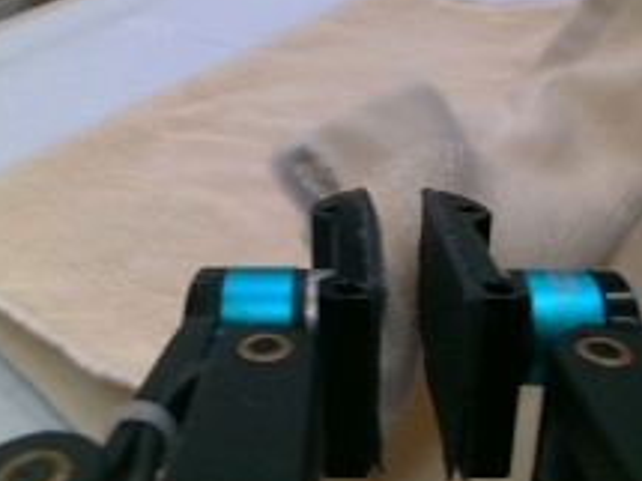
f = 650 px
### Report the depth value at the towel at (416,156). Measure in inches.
Its depth is about 6.3 in.

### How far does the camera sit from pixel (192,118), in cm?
That's 33.8 cm.

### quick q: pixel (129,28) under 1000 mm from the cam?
Yes.

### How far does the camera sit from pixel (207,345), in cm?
Looks like 7.8 cm.

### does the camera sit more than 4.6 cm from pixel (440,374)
Yes.

